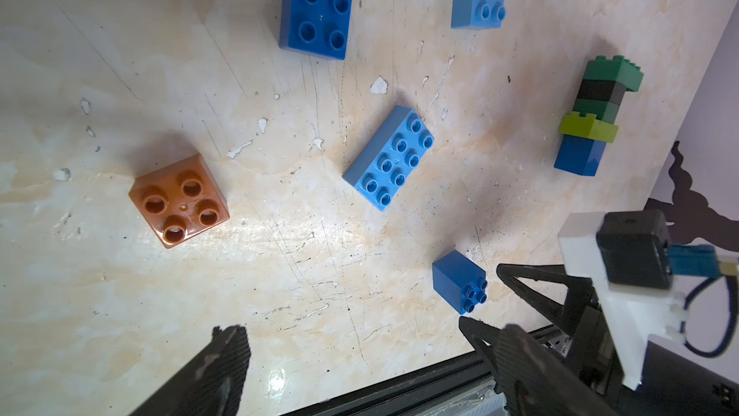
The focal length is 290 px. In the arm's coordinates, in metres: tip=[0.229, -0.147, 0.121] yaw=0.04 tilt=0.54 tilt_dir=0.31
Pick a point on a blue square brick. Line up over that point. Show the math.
Blue square brick: pixel (315, 16)
Where the gripper would land: (283, 214)
Error right in the image ≈ 0.020 m
Error up in the image ≈ 0.105 m
Image right, in the arm's axes = (cos(yaw), sin(yaw)) = (cos(0.04), sin(0.04)) = (0.999, 0.040)
Image up, in the arm's axes = (-sin(yaw), cos(yaw)) = (-0.040, 0.999)
Move = error right × image right + error up × image up = 0.020 × (0.999, 0.040) + 0.105 × (-0.040, 0.999) = (0.016, 0.106) m
Goal = tip + move = (0.229, -0.147) + (0.016, 0.106) = (0.245, -0.041) m
Length of the move = √(0.016² + 0.106²) = 0.107 m
Lined up before moving (within 0.02 m)? 0.107 ≥ 0.02, so no
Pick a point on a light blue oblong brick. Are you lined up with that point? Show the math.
Light blue oblong brick: pixel (388, 158)
Where the gripper would land: (283, 214)
Error right in the image ≈ 0.068 m
Error up in the image ≈ 0.030 m
Image right, in the arm's axes = (cos(yaw), sin(yaw)) = (cos(0.04), sin(0.04)) = (0.999, 0.040)
Image up, in the arm's axes = (-sin(yaw), cos(yaw)) = (-0.040, 0.999)
Move = error right × image right + error up × image up = 0.068 × (0.999, 0.040) + 0.030 × (-0.040, 0.999) = (0.067, 0.033) m
Goal = tip + move = (0.229, -0.147) + (0.067, 0.033) = (0.296, -0.114) m
Length of the move = √(0.067² + 0.033²) = 0.075 m
Lined up (within 0.02 m)? 0.075 ≥ 0.02, so no
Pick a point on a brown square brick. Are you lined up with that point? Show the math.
Brown square brick: pixel (178, 201)
Where the gripper would land: (283, 214)
Error right in the image ≈ -0.052 m
Error up in the image ≈ 0.026 m
Image right, in the arm's axes = (cos(yaw), sin(yaw)) = (cos(0.04), sin(0.04)) = (0.999, 0.040)
Image up, in the arm's axes = (-sin(yaw), cos(yaw)) = (-0.040, 0.999)
Move = error right × image right + error up × image up = -0.052 × (0.999, 0.040) + 0.026 × (-0.040, 0.999) = (-0.053, 0.024) m
Goal = tip + move = (0.229, -0.147) + (-0.053, 0.024) = (0.176, -0.123) m
Length of the move = √((-0.053)² + 0.024²) = 0.058 m
Lined up (within 0.02 m)? 0.058 ≥ 0.02, so no
